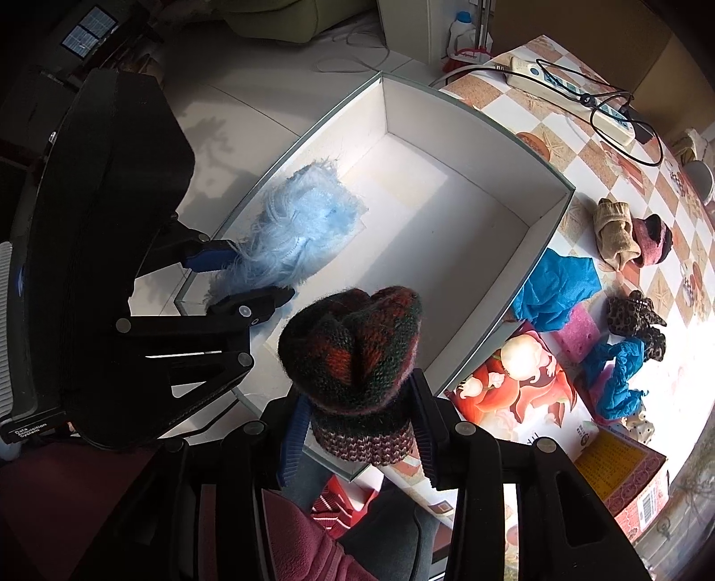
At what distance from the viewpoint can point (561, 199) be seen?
17.8 cm

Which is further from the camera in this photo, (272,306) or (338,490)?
(338,490)

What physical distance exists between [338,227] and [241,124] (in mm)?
1304

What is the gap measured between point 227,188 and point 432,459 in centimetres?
120.9

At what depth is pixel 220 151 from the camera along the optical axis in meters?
1.018

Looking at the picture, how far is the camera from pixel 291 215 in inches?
5.13

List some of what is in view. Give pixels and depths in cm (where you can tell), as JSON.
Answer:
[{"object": "picture box", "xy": [523, 393], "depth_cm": 18.6}, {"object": "dark red-and-green knitted hat", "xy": [353, 349], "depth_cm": 8.0}, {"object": "pink sponge", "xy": [577, 335], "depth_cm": 21.8}, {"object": "leopard scrunchie", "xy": [635, 317]}, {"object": "blue cloth", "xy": [559, 291], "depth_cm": 19.0}]

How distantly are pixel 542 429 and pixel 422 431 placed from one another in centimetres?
17.7

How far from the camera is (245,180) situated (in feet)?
3.186

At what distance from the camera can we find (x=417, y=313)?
91 mm

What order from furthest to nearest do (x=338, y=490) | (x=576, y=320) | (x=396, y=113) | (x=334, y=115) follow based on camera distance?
(x=338, y=490) → (x=396, y=113) → (x=576, y=320) → (x=334, y=115)

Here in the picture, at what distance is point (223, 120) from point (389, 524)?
5.303 feet

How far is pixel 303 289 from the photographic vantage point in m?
0.287

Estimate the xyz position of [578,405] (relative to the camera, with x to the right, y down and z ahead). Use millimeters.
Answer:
(194, 89, 177)

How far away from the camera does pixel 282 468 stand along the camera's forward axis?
0.067 metres

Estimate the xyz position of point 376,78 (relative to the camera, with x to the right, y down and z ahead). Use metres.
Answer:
(0.015, -0.211, 0.194)

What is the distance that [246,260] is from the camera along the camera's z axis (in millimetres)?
140
